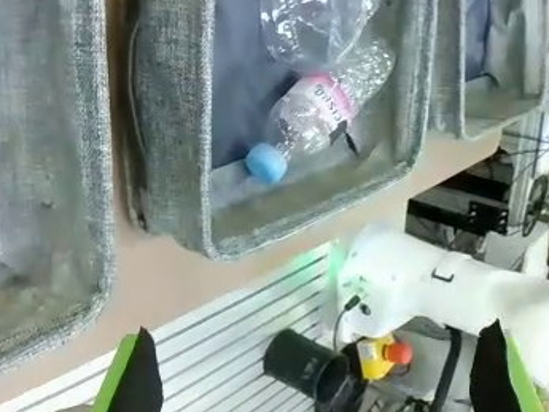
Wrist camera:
Tell me the distance between pixel column 516, row 129 and pixel column 346, row 371. Report lengths in inches. Return JSON.
=> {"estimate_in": 47.6}
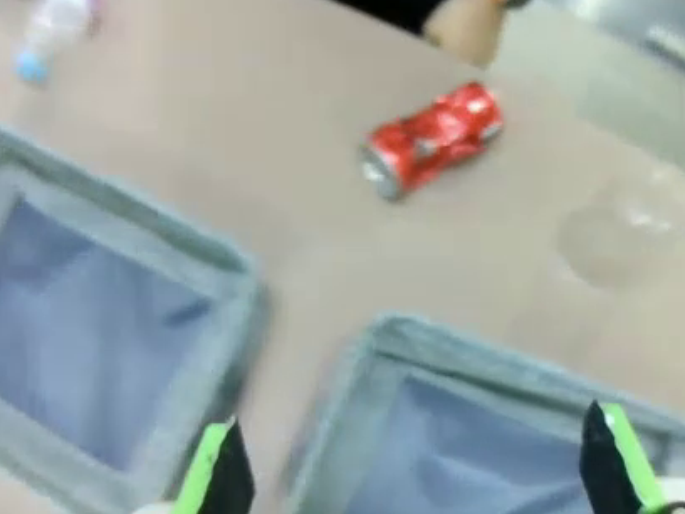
Tell me the distance between pixel column 10, row 22 and pixel column 175, row 116. Report lengths in inches. Return JSON.
=> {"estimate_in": 9.7}
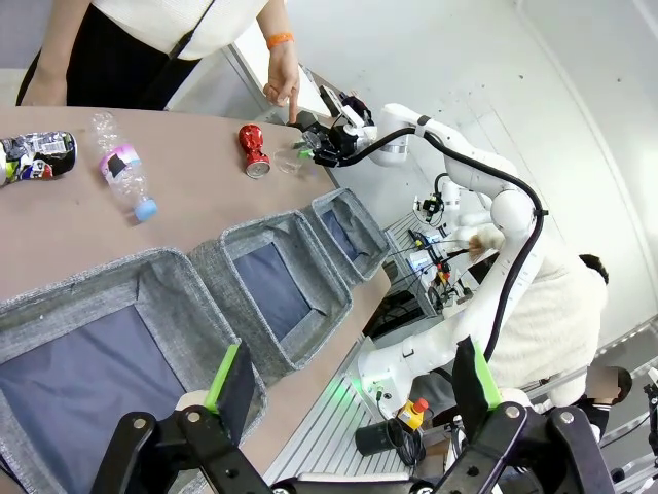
Tell me the distance between pixel column 393, row 400 and pixel column 600, row 230. Report lengths in inches. Return JSON.
=> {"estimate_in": 126.0}
